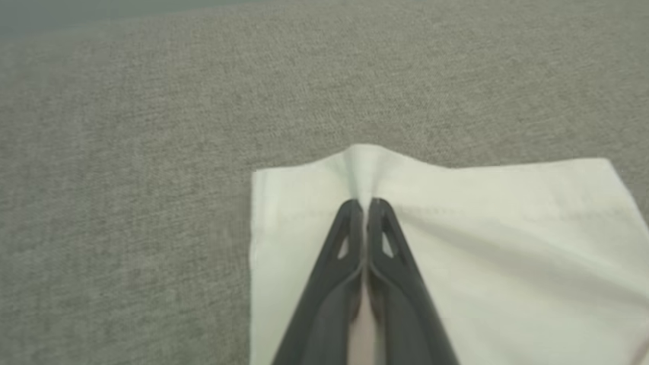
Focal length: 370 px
Which is the more faraway one, the spot at pixel (x=109, y=47) or the spot at pixel (x=268, y=279)?
1: the spot at pixel (x=109, y=47)
2: the spot at pixel (x=268, y=279)
Answer: 1
Would the spot at pixel (x=196, y=322) be farther from the viewpoint than the spot at pixel (x=157, y=179)?
1: No
2: Yes
Answer: 1
checking depth order, the spot at pixel (x=17, y=114) or the spot at pixel (x=581, y=267) nearer the camera?
1: the spot at pixel (x=581, y=267)
2: the spot at pixel (x=17, y=114)
Answer: 1
From the camera, how far is the spot at pixel (x=20, y=198)?
1: 20 cm
2: 12 cm
3: 60 cm
4: 35 cm
Answer: 2
How far does the spot at pixel (x=109, y=47) sit from the spot at pixel (x=157, y=179)?
1: 5 cm
2: 8 cm
Answer: 2
